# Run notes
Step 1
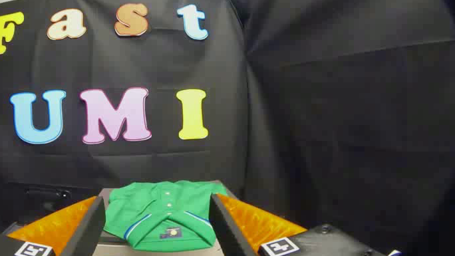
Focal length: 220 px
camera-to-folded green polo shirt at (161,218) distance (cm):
43.3
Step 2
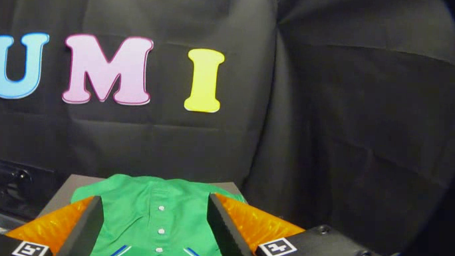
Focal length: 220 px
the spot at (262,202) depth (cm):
107.4
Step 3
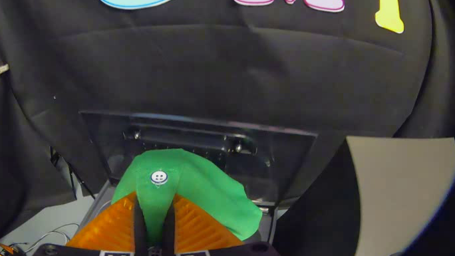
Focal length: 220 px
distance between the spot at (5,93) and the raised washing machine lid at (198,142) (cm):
94.5
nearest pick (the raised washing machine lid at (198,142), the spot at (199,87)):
raised washing machine lid at (198,142)
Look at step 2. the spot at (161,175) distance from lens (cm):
100.1
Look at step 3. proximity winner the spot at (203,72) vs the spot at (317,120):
spot at (203,72)
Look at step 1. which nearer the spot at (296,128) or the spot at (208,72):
spot at (296,128)
